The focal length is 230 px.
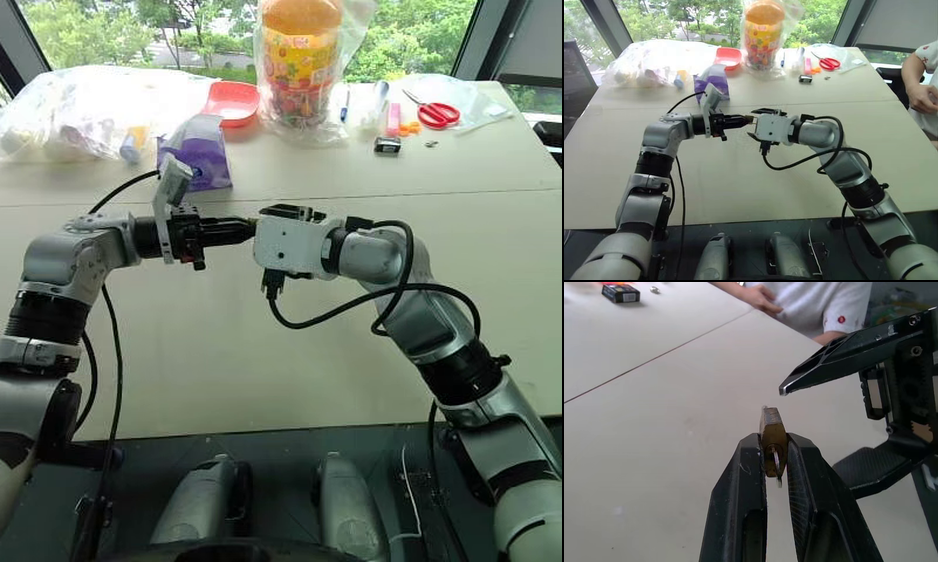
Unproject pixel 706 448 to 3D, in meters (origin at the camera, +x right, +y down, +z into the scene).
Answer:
(-0.043, 0.025, 0.221)

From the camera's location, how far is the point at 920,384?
0.117m

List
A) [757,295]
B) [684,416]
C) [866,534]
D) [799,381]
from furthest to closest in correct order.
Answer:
[757,295], [684,416], [799,381], [866,534]

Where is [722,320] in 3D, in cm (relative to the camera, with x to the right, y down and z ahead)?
(-5.7, -20.2, 44.8)

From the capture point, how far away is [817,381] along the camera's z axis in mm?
108

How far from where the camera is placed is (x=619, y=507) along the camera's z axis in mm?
156

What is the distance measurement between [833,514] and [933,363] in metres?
0.096

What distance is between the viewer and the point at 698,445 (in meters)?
0.220

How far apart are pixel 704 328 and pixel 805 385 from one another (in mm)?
341

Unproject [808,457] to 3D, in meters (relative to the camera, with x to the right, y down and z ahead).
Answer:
(0.018, 0.011, 0.075)

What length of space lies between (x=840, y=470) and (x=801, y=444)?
0.058 meters

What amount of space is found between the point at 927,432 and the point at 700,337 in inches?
13.37

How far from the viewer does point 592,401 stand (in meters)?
0.209

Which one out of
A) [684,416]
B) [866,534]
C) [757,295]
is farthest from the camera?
[757,295]

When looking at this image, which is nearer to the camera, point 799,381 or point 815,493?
point 815,493

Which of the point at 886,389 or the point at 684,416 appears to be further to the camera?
the point at 684,416

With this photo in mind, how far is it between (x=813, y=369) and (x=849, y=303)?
73.6cm

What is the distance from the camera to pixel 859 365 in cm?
11.0

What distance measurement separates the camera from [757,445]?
84mm

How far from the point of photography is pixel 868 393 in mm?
150

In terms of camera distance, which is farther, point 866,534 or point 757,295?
point 757,295

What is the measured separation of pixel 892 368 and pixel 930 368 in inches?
0.76

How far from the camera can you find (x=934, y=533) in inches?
9.00
